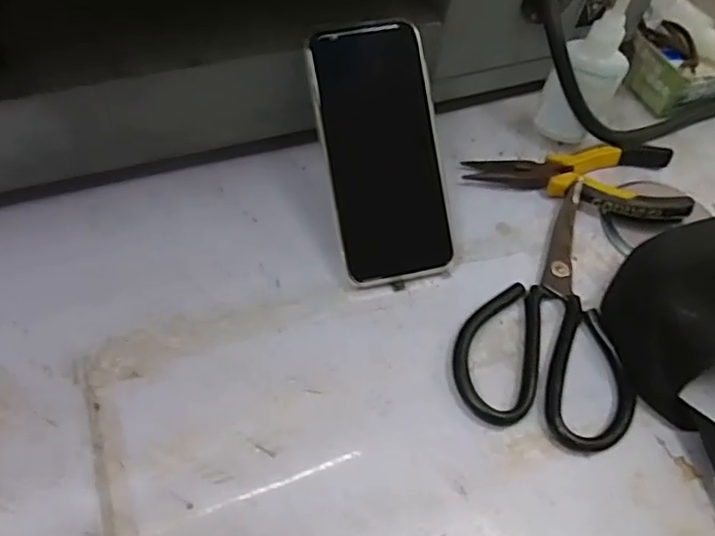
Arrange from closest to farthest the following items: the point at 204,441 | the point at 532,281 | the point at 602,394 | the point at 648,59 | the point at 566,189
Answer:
the point at 204,441, the point at 602,394, the point at 532,281, the point at 566,189, the point at 648,59

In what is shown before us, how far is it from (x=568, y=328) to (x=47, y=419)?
31.1 centimetres

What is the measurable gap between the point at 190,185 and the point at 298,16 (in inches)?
7.88

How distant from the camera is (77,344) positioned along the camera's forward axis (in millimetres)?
344

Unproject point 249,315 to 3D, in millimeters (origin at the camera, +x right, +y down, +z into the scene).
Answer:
(-68, 30, 362)

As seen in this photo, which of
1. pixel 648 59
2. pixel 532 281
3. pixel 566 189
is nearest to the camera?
pixel 532 281

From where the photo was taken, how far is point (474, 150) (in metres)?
0.457

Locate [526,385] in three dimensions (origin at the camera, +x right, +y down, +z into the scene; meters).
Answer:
(0.100, 0.069, 0.348)

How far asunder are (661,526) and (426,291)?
182 mm

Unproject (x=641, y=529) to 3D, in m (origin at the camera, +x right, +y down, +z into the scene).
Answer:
(0.150, 0.139, 0.315)

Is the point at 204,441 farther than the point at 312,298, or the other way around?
the point at 312,298

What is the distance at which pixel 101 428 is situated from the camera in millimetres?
317

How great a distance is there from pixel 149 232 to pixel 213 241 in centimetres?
4.6

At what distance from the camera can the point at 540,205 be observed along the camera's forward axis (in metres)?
0.436

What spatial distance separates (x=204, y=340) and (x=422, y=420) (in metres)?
0.138

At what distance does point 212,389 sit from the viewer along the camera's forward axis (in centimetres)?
33.3

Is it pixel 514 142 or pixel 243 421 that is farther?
pixel 514 142

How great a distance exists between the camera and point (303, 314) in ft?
1.201

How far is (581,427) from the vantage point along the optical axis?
0.345 m

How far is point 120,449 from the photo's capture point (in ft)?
1.021

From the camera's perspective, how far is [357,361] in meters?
0.351

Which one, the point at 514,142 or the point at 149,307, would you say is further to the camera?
the point at 514,142

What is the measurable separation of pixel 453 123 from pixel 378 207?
0.446 feet
